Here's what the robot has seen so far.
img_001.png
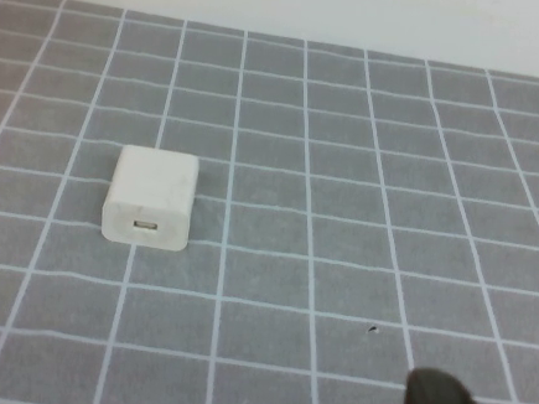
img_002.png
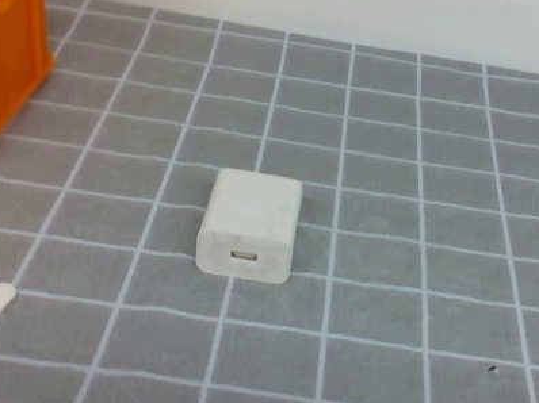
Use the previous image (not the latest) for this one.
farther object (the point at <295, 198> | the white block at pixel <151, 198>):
The point at <295, 198>
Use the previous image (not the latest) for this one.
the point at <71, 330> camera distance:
349 mm
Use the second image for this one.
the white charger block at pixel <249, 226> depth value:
391 mm
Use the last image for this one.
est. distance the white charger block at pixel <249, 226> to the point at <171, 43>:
220 mm
